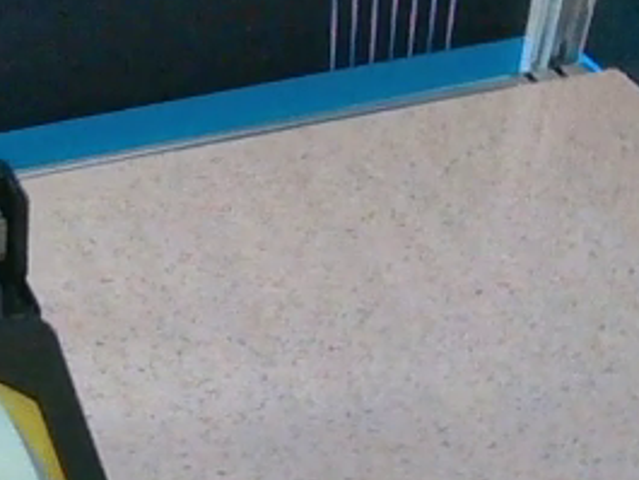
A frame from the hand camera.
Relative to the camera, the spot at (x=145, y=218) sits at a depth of 26.5 inches.
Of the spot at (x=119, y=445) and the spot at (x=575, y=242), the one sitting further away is the spot at (x=575, y=242).
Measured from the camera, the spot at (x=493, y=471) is 19.9 inches away.
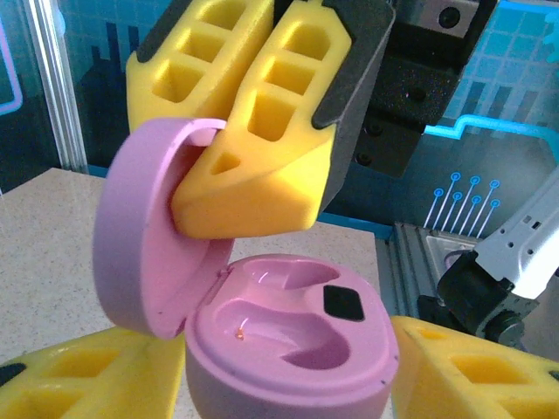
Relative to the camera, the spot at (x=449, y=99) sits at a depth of 4.3 inches.
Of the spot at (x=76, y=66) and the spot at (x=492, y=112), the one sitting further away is the spot at (x=76, y=66).
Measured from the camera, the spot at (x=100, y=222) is 2.0 inches away.
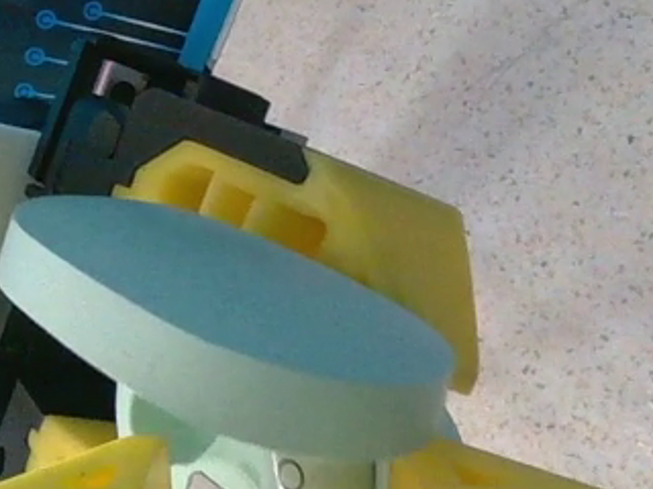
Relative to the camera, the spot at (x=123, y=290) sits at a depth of 3.1 inches.
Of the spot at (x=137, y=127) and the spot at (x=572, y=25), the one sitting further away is the spot at (x=572, y=25).
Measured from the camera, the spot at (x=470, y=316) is 5.0 inches away.
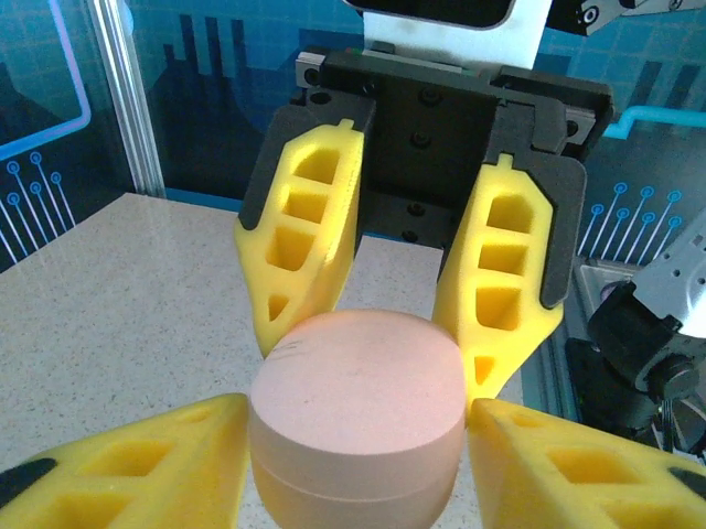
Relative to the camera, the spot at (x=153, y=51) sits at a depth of 27.3 inches.
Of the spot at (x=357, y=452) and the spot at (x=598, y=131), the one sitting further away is the spot at (x=598, y=131).
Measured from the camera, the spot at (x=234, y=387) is 18.0 inches away.
